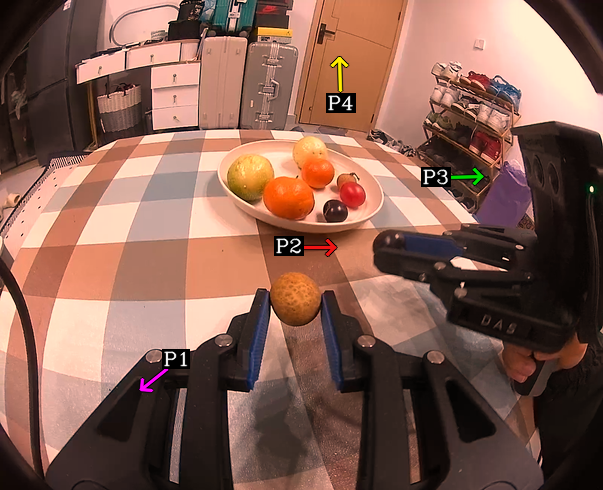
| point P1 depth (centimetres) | 4.9 |
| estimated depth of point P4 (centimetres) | 232.2 |
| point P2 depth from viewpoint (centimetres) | 25.0 |
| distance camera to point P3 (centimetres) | 129.6 |
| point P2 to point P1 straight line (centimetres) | 22.4 |
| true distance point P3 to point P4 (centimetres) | 227.7 |
